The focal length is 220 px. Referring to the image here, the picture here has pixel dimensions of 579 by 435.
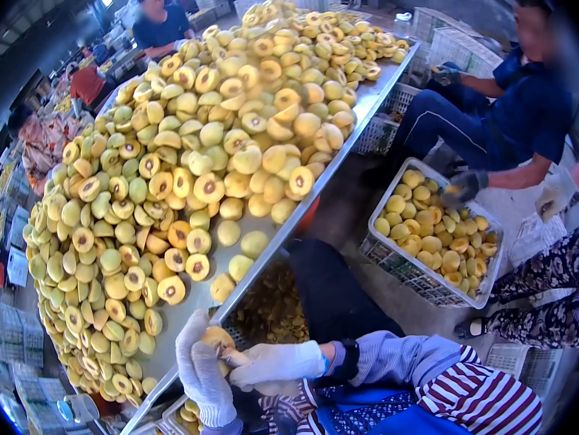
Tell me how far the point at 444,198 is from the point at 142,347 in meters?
0.959

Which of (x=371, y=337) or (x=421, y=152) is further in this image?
(x=421, y=152)

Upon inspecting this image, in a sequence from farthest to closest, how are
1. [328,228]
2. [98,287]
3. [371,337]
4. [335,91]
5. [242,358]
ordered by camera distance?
[328,228]
[335,91]
[98,287]
[371,337]
[242,358]

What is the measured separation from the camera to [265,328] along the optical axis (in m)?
0.737

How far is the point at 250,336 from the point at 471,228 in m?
0.924

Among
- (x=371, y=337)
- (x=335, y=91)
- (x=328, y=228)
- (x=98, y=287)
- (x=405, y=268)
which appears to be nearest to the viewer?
(x=371, y=337)

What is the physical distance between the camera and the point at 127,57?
2.081m

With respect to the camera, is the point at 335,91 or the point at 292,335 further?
the point at 292,335

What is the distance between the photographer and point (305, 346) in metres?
0.263

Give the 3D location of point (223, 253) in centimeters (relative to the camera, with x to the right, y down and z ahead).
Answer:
(-16.5, 9.1, 53.7)

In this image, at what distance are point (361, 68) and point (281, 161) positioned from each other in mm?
569

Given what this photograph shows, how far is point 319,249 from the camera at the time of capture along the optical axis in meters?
0.474

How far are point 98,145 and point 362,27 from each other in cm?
109.7

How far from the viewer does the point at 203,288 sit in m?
0.514

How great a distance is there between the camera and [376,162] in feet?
3.439

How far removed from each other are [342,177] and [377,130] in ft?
1.063

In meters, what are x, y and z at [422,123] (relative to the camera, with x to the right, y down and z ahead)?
(0.470, -0.327, 0.629)

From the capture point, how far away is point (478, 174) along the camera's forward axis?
452mm

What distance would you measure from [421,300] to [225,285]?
0.773 m

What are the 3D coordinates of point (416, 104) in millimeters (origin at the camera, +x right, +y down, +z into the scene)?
(432, -375, 590)

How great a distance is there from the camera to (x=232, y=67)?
1.657ft

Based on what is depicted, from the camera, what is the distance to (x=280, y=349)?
262 mm

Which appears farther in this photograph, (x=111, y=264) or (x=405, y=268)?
(x=405, y=268)
